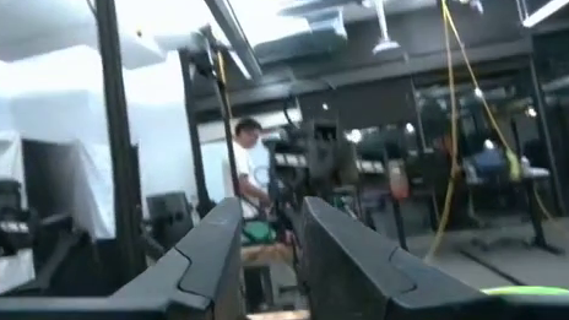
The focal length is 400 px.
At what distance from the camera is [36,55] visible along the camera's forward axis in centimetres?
378.0

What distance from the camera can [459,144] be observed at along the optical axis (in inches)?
185.64

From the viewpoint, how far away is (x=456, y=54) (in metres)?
4.736

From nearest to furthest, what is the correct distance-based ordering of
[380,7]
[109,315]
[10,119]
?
1. [109,315]
2. [10,119]
3. [380,7]

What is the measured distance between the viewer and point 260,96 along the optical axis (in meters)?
4.992

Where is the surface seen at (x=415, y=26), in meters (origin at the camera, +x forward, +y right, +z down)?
(4.781, 1.505, -1.559)

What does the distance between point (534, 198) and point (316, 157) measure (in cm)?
463.9

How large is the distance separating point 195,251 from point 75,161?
4080 mm

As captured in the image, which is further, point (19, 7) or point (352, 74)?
point (352, 74)

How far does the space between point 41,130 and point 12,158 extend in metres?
0.537

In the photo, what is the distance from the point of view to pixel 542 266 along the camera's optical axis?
12.140 feet

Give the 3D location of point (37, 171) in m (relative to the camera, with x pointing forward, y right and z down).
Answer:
(3.564, -2.361, 0.107)

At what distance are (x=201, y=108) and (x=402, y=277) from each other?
14.244 feet

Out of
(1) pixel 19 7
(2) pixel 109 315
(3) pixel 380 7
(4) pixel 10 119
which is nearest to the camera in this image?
(2) pixel 109 315

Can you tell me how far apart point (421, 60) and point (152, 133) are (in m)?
3.158

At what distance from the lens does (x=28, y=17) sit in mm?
3330

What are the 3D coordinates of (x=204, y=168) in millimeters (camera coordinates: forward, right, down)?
(3433, -706, 74)

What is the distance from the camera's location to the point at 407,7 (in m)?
4.757

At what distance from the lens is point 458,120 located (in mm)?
4722

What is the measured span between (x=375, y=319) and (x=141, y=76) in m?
4.408

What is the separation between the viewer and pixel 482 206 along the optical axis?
4590mm

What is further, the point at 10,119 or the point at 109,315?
the point at 10,119

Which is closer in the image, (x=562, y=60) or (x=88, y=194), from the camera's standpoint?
(x=88, y=194)
